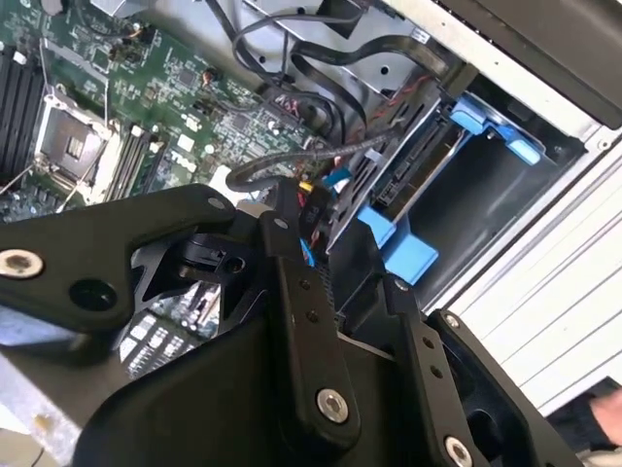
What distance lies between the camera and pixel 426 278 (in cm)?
24.6

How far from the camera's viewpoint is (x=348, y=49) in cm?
23.4

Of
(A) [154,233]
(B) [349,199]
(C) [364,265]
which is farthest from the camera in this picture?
(B) [349,199]

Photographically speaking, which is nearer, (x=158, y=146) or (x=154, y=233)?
(x=154, y=233)

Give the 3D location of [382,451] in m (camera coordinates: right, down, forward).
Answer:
(0.013, 0.041, 0.071)

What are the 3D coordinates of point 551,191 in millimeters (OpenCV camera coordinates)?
(117, -20, 184)

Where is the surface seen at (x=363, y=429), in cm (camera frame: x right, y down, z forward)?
(1.0, 3.7, 7.2)

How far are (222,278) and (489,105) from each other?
15.2 cm

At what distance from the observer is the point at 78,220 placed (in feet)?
0.255

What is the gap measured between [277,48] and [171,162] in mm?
146

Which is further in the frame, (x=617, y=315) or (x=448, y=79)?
(x=617, y=315)

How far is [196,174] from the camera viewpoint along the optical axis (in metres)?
0.372

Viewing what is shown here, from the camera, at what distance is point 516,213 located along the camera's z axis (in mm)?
198

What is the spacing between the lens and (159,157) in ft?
1.204

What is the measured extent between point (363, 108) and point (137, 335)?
1.164 ft

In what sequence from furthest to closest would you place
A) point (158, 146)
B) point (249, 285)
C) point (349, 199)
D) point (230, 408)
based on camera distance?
point (158, 146) → point (349, 199) → point (249, 285) → point (230, 408)

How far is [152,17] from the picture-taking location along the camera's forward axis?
330 millimetres

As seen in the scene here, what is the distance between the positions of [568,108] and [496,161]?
0.301 feet

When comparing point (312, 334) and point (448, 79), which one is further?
point (448, 79)

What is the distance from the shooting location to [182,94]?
34.3cm

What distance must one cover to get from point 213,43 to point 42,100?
0.178m

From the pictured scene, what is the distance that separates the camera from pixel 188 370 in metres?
0.067

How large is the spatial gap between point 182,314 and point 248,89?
26.3 cm
